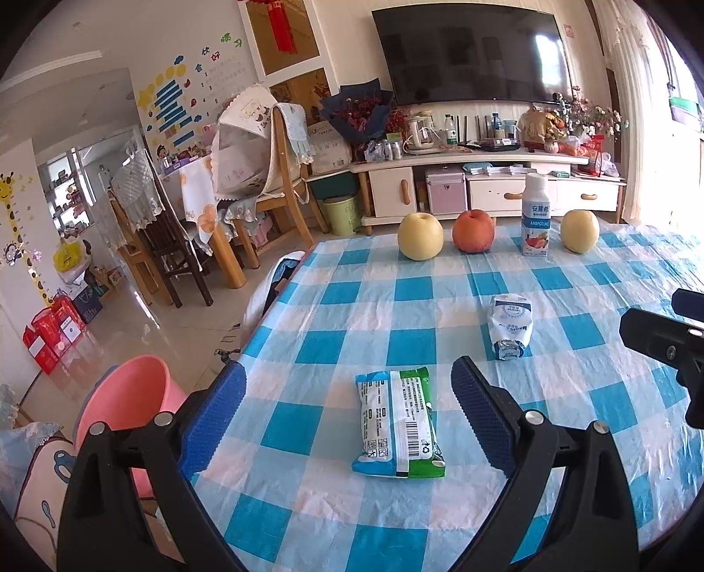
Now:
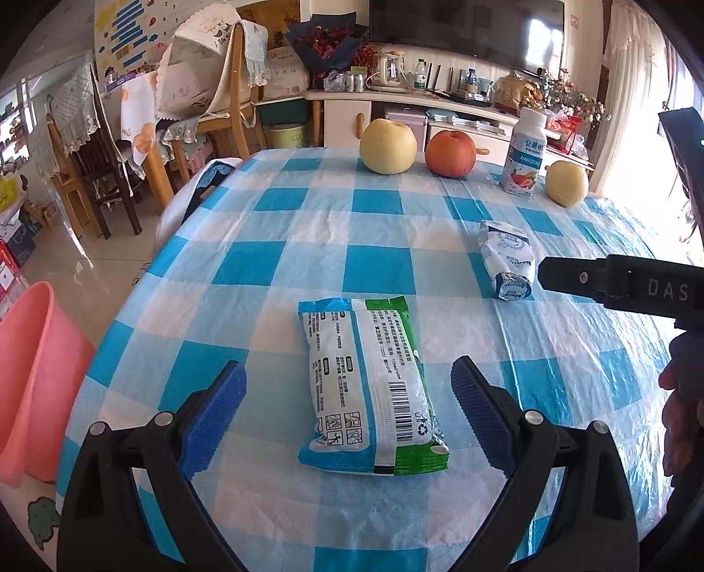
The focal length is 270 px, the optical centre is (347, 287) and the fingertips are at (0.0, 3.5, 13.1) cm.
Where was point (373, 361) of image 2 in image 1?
[398, 410]
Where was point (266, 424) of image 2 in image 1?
[333, 450]
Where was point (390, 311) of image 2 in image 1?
[414, 378]
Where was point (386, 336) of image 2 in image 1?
[409, 394]
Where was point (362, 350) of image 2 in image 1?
[392, 403]
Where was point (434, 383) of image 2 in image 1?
[442, 423]
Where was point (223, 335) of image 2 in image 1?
[306, 398]
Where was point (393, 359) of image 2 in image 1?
[412, 408]
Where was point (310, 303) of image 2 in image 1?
[363, 375]
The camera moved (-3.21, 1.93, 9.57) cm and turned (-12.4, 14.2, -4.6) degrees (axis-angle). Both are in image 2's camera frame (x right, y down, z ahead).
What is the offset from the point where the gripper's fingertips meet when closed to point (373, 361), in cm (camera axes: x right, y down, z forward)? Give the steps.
Same point in image 1: (398, 410)
Lens distortion: too large to triangulate
Depth by eye: about 13.7 cm
Right of the camera = (x - centre x) * depth / focal length = (373 - 347) * 13.7 / 270 = 1.3 cm
Down from the camera = (y - centre y) * depth / focal length = (361 - 287) * 13.7 / 270 = 3.8 cm
From the fingertips = (right, down, depth) - fingertips = (1.3, 3.8, 13.7) - (0.0, 3.5, 13.1) = (1.3, 0.3, 0.6) cm
Would the fingertips close on that exact spot? maybe
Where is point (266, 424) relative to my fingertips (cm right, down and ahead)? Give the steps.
Same point in image 1: (333, 450)
Lens distortion: too large to triangulate
Depth by eye: about 13.3 cm
Right of the camera: about -4.6 cm
Down from the camera: about 7.7 cm
From the fingertips = (right, down, depth) - fingertips = (-4.6, 7.7, 13.3) - (0.0, 3.5, 13.1) = (-4.6, 4.2, 0.2) cm
Would the fingertips close on that exact spot? no
